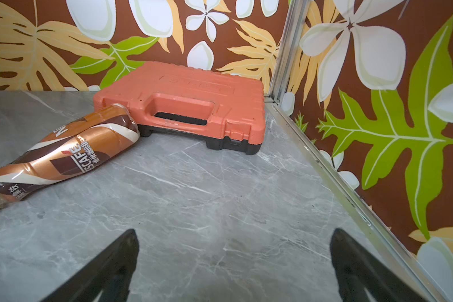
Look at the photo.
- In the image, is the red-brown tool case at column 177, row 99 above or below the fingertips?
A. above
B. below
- A
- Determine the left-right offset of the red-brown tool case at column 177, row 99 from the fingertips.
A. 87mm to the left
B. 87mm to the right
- A
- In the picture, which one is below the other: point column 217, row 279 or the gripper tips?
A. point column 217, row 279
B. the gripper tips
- A
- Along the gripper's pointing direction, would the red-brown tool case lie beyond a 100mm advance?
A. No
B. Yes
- B
